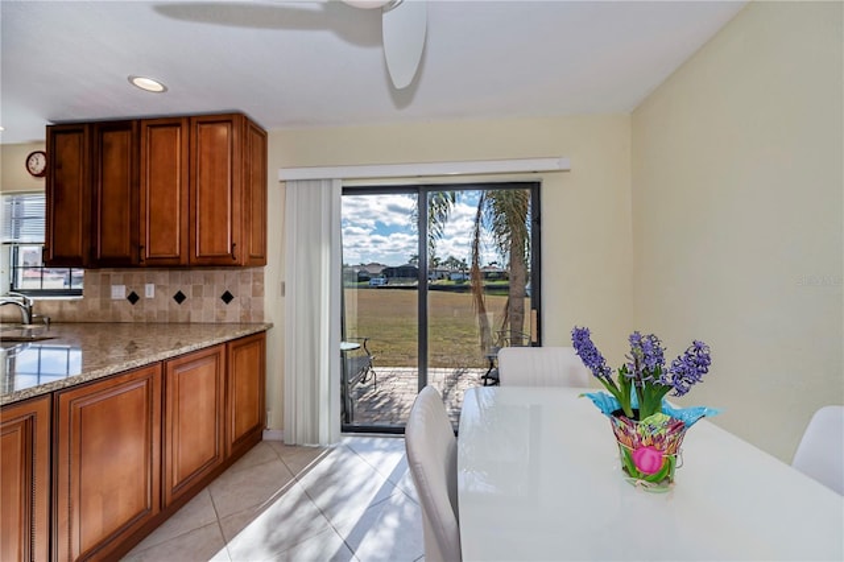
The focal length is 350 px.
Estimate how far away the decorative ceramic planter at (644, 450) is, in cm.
90.0
